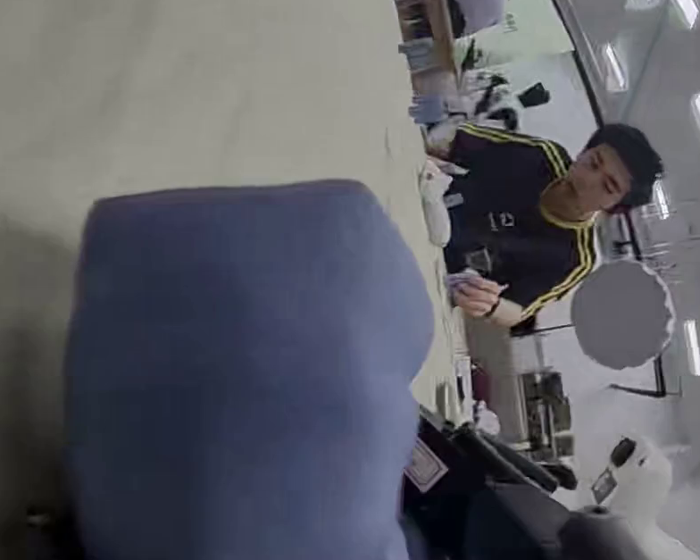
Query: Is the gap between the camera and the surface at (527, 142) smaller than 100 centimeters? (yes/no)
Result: no
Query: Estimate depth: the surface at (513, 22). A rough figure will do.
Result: 473 centimeters
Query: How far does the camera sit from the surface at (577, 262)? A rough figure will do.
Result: 123 centimeters
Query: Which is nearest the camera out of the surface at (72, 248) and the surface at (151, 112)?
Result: the surface at (72, 248)
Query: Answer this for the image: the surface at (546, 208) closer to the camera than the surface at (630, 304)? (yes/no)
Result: yes
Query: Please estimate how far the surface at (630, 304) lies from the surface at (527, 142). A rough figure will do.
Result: 275 centimeters
